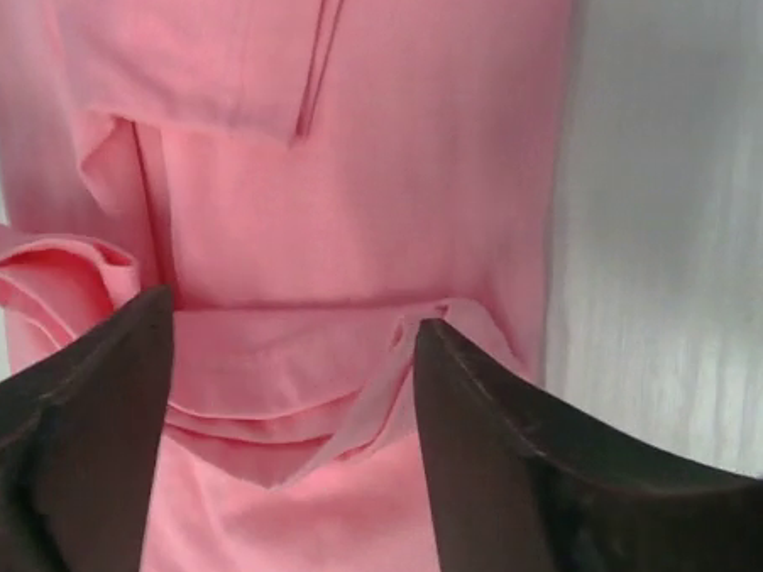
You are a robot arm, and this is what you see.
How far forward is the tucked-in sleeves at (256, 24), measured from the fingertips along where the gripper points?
3.7 in from the fingertips.
